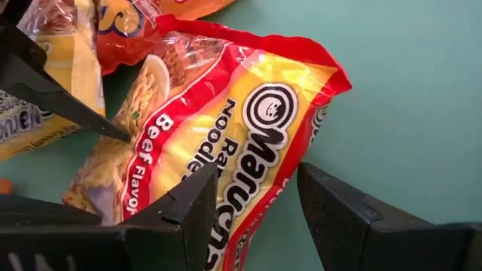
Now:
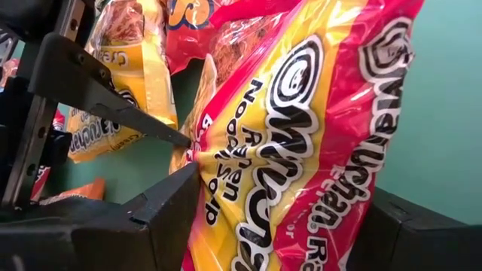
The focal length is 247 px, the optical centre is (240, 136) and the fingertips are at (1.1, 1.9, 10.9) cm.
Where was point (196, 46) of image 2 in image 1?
[125, 52]
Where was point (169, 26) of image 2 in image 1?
[98, 30]
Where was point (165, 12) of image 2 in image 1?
[96, 10]
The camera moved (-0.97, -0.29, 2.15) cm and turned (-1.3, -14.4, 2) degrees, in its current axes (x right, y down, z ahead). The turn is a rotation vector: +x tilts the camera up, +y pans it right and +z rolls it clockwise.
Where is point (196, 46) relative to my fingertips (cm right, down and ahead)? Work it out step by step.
Same point in image 1: (125, 52)
Lens distortion: small
Corrected for the turn = (125, 52) rotated by (1.3, 14.4, -2) degrees = (191, 55)
Parallax in y = 55 - 46 = 9 px, too small to triangulate
Depth by eye ≈ 15.1 cm
Right of the camera = (x - centre x) · depth / focal length = (196 - 240) · 15.1 / 247 = -2.7 cm
Down from the camera = (y - centre y) · depth / focal length = (46 - 136) · 15.1 / 247 = -5.5 cm
From the fingertips = (right, down, depth) - fingertips = (-2.7, -5.5, 15.1) - (1.1, 1.9, 10.9) = (-3.8, -7.4, 4.2) cm
Between the fingers? no
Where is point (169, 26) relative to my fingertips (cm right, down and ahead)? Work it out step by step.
Same point in image 1: (98, 30)
Lens distortion: small, but there's too little parallax to triangulate reliably
Depth by eye ≈ 15.6 cm
Right of the camera = (x - centre x) · depth / focal length = (169 - 240) · 15.6 / 247 = -4.5 cm
Down from the camera = (y - centre y) · depth / focal length = (26 - 136) · 15.6 / 247 = -6.9 cm
From the fingertips = (right, down, depth) - fingertips = (-4.5, -6.9, 15.6) - (1.1, 1.9, 10.9) = (-5.6, -8.8, 4.7) cm
Between the fingers? no
